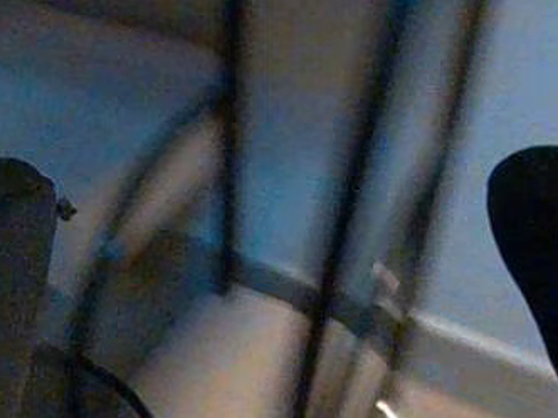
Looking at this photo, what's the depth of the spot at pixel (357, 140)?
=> 0.334 m
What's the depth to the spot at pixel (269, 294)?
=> 0.846 m
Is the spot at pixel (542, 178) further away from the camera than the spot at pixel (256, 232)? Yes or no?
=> no
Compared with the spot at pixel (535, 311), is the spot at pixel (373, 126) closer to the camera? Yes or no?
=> no
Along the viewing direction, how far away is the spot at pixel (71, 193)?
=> 0.502 m
